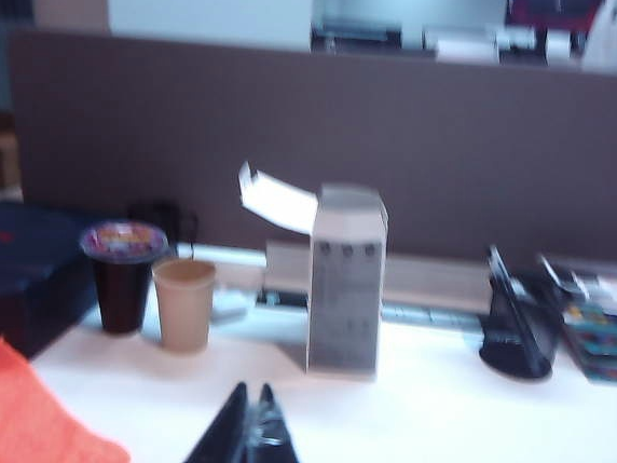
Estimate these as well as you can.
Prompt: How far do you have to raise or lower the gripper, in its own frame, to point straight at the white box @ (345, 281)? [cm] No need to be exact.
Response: down by 24 centimetres

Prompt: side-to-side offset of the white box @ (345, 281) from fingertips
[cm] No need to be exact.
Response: right by 5 centimetres

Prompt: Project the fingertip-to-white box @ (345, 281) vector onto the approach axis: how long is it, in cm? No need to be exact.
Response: 35 centimetres

